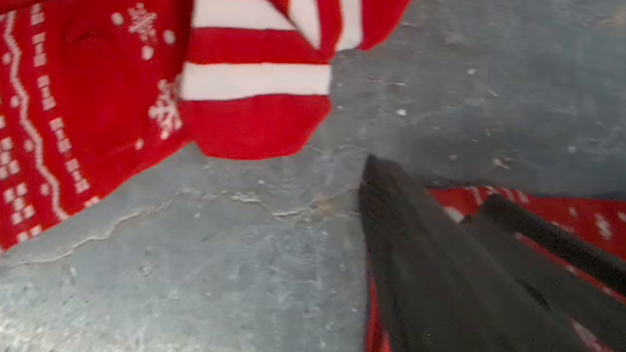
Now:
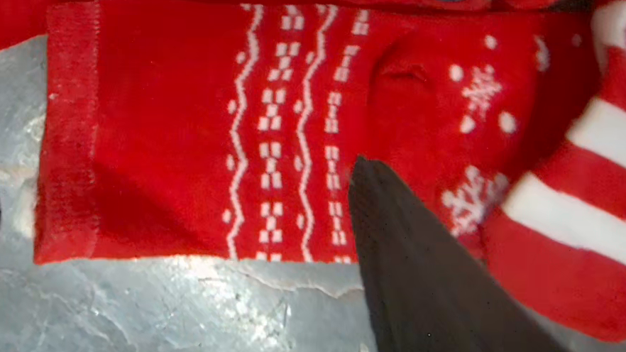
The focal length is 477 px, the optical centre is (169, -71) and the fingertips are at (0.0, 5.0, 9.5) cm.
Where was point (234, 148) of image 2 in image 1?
out of view
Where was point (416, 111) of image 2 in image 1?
[105, 60]
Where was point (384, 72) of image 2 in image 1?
[68, 42]
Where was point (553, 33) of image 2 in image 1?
out of view
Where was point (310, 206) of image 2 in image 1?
[50, 173]
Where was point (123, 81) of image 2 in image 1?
out of view
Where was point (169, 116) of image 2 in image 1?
out of view
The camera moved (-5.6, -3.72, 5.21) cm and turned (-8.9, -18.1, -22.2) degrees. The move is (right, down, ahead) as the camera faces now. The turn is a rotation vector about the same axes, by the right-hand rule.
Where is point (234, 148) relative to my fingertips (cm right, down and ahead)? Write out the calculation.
Same point in image 1: out of view, so can't triangulate
Estimated depth ≈ 15.1 cm
Right of the camera ≈ 2.1 cm
Down from the camera ≈ 6.5 cm
From the fingertips = (right, down, depth) - fingertips = (2.1, 6.5, 15.1) - (0.0, 5.0, 9.5) = (2.1, 1.5, 5.6) cm
Between the fingers? no
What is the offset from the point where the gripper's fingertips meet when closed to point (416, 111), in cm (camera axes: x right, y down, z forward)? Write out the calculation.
Same point in image 1: (105, 60)
Lens distortion: small
With the camera's turn undone = (105, 60) rotated by (8.9, 18.1, 22.2) degrees = (224, -20)
Disparity in x = 224 - 416 = -192 px
Pixels from centre = 224 - 169 = 55 px
Depth = (focal length * move right - pixels from centre * move ahead) / disparity = (477 * (-5.6) - 55 * 5.21) / (-192) = (-2671.2 - 286.55) / (-192) = -2957.75 / (-192) = 15.4 cm
Right of the camera ≈ 8.0 cm
Down from the camera ≈ 5.5 cm
From the fingertips = (right, down, depth) - fingertips = (8.0, 5.5, 15.4) - (0.0, 5.0, 9.5) = (8.0, 0.5, 5.9) cm
Between the fingers? no
